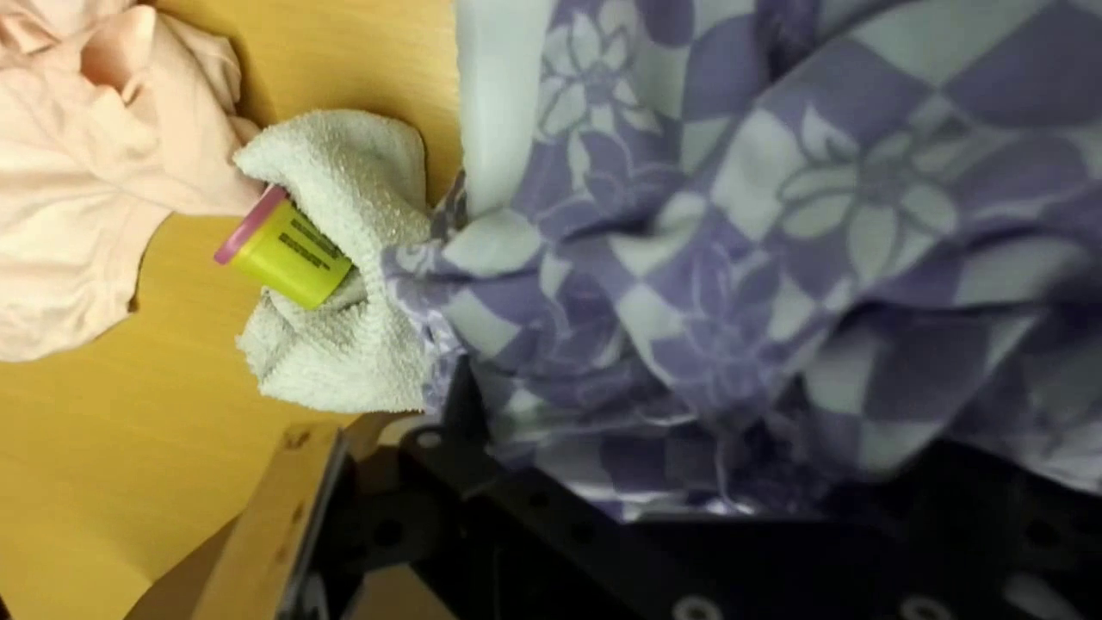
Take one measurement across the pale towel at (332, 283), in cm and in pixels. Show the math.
Real size ≈ 15.5 cm
Endpoints: (330, 111), (334, 411)
Size in pixels = √((334 − 330)² + (411 − 111)²) = 300 px
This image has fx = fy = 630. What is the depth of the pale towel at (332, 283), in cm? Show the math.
Distance from the camera = focal length × real size ÷ size in pixels = 630 × 15.5 ÷ 300 = 32.5 cm
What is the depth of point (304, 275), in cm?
32.6
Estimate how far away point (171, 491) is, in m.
0.559
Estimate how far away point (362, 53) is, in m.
0.316
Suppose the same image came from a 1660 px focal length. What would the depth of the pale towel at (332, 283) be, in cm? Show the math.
Distance from the camera = focal length × real size ÷ size in pixels = 1660 × 15.5 ÷ 300 = 85.8 cm
